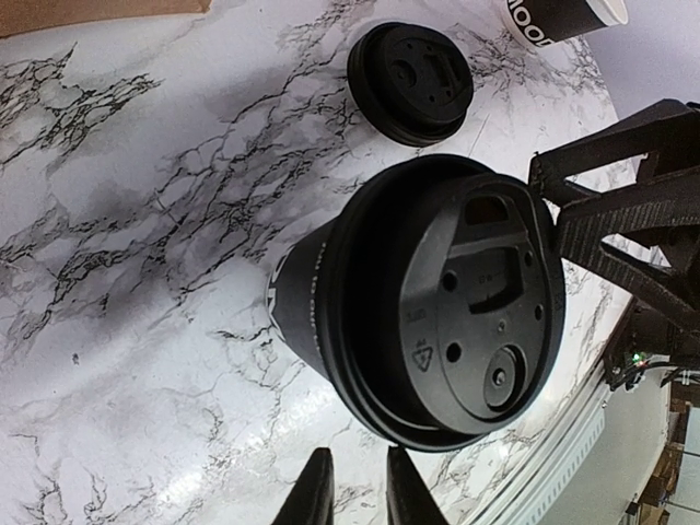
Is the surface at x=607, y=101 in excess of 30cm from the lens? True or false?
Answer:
true
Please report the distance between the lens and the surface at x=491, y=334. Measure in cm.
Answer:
Approximately 9.2cm.
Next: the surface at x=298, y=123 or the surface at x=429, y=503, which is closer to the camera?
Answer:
The surface at x=429, y=503 is in front.
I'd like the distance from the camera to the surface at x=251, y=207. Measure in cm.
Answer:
18.2cm.
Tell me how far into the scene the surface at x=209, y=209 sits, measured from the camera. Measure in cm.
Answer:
About 17.2cm.
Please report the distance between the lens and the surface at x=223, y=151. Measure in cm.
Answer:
The surface at x=223, y=151 sits about 17.5cm away.
